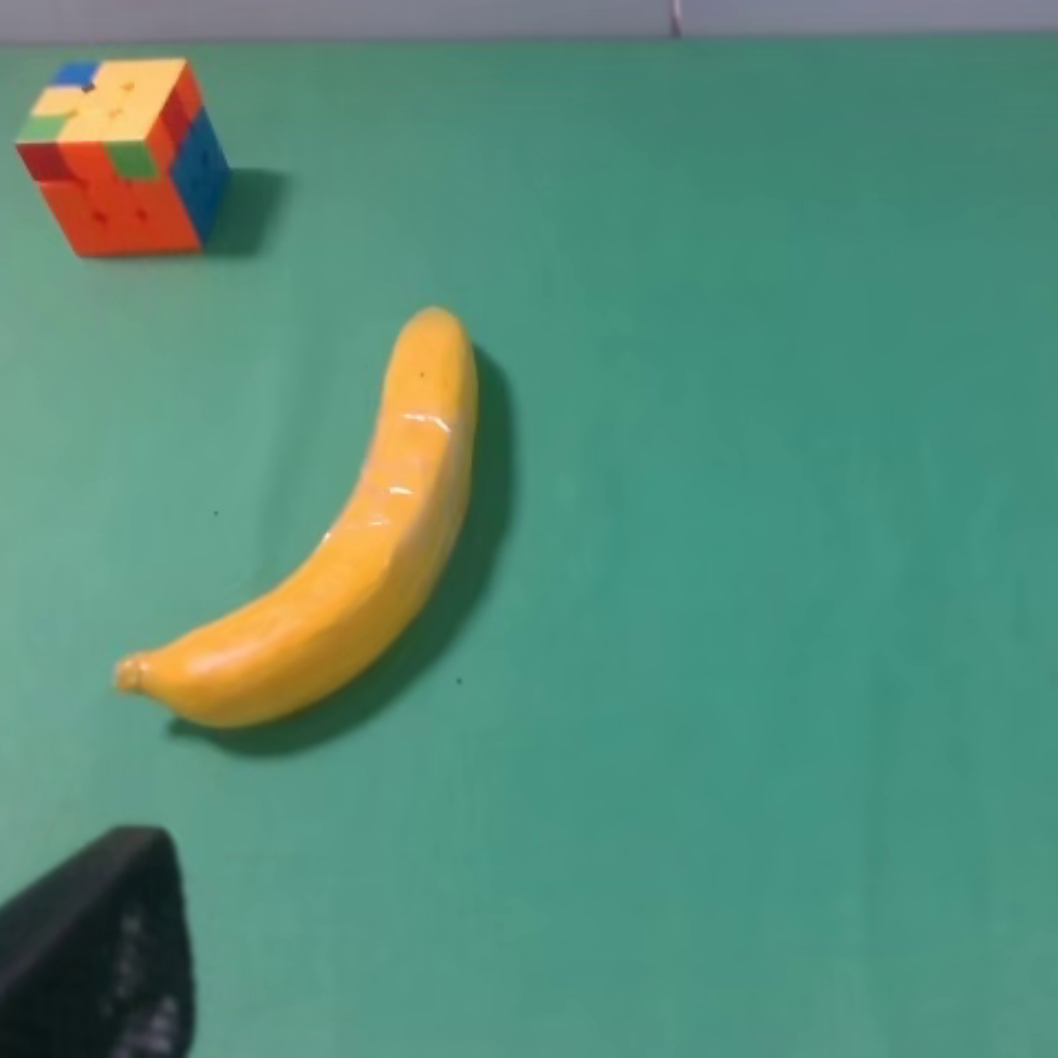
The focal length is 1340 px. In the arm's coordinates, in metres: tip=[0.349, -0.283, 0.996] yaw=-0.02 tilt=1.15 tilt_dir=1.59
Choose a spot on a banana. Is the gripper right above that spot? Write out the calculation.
Banana: pixel (245, 671)
Spot straight below the gripper: below the picture
Gap right in the picture ≈ -0.130 m
Gap up in the picture ≈ 0.185 m
Picture right, in the arm's axes = (cos(yaw), sin(yaw)) = (cos(-0.02), sin(-0.02)) = (1.000, -0.020)
Picture up, in the arm's axes = (-sin(yaw), cos(yaw)) = (0.020, 1.000)
Move = gap right × picture right + gap up × picture up = -0.130 × (1.000, -0.020) + 0.185 × (0.020, 1.000) = (-0.126, 0.188) m
Goal = tip + move = (0.349, -0.283) + (-0.126, 0.188) = (0.223, -0.095) m
Distance to move = √((-0.126)² + 0.188²) = 0.226 m
Lined up (within 0.02 m)? 0.226 ≥ 0.02, so no
